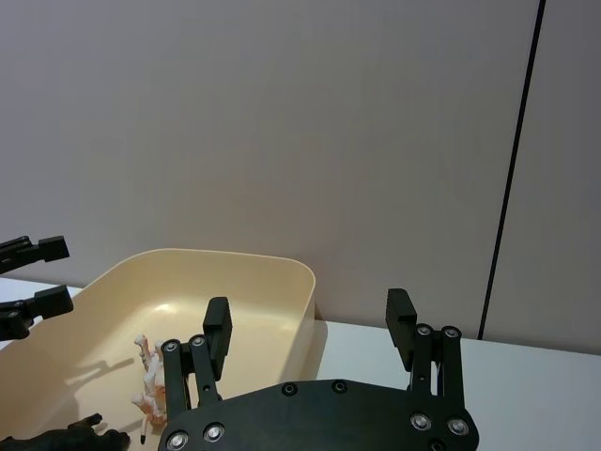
Question: Roughly how far is the spot at pixel (523, 179) from the spot at pixel (138, 414) in the actual scene?
Answer: 41.4 centimetres

Question: Is the spot at pixel (465, 21) more in the foreground than the spot at pixel (359, 162)? Answer yes or no.
Answer: yes

Question: The spot at pixel (292, 48) — depth?
Answer: 31.6 centimetres

Question: What distance is the spot at pixel (69, 266) from the camera at?
Answer: 54.2 centimetres

Question: From the camera, how far is the spot at pixel (256, 347)?
Answer: 41.5 centimetres

